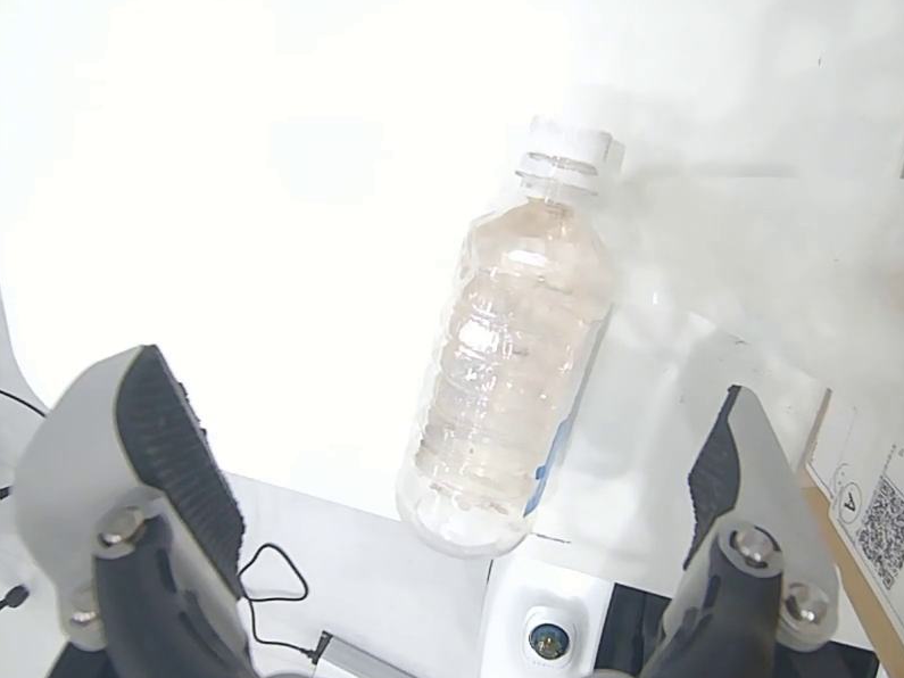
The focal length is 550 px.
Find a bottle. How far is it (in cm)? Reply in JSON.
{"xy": [535, 278], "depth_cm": 19.5}
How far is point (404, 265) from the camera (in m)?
0.26
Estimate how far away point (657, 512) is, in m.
0.28
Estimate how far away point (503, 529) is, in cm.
23.3
